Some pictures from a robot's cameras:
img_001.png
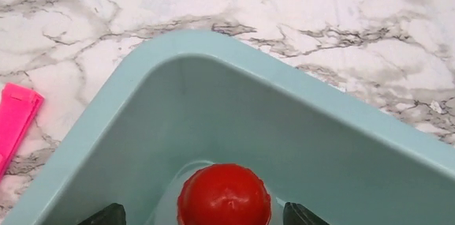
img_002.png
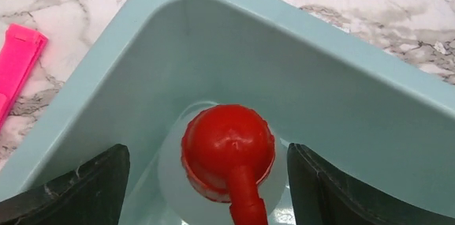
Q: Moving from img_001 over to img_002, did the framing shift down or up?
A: down
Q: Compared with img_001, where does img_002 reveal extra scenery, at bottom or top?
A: bottom
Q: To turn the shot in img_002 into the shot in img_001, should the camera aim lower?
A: no
